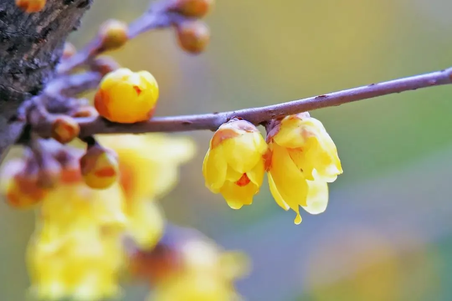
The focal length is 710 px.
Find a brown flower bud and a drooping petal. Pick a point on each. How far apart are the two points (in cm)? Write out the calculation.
Brown flower bud: at (193, 36), depth ≈ 18.5 cm
Drooping petal: at (288, 179), depth ≈ 13.4 cm
Gap in the image plane ≈ 4.1 cm
Depth gap = 18.5 − 13.4 = 5.1 cm
Total distance = √(gap in the image plane² + depth gap²) = √(4.1² + 5.1²) = 6.5 cm
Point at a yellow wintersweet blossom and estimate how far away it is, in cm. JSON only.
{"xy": [301, 163], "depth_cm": 13.4}
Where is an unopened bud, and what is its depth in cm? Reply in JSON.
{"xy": [99, 167], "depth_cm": 15.6}
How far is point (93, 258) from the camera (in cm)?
21.3
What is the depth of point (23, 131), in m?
0.16
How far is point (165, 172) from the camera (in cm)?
21.9
